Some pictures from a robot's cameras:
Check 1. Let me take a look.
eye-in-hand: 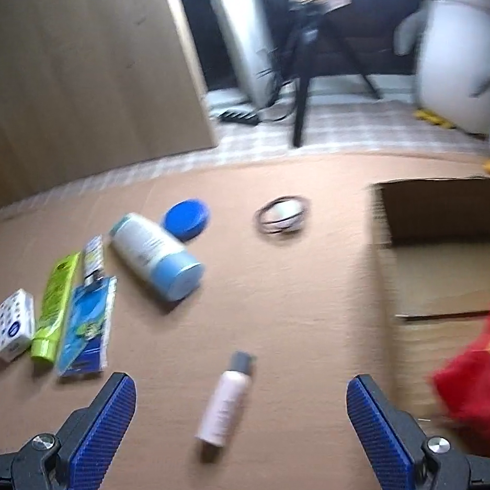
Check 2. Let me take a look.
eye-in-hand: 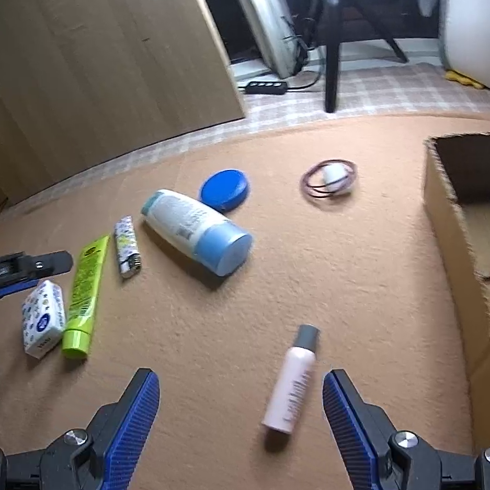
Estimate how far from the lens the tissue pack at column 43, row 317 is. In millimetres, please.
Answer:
297
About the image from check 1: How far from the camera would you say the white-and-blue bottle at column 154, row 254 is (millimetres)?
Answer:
291
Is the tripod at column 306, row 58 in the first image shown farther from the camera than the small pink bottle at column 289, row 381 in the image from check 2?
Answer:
yes
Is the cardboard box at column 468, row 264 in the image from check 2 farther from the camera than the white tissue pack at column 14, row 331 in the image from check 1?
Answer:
no
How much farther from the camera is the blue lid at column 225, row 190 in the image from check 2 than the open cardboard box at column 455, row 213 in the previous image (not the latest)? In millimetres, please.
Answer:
78
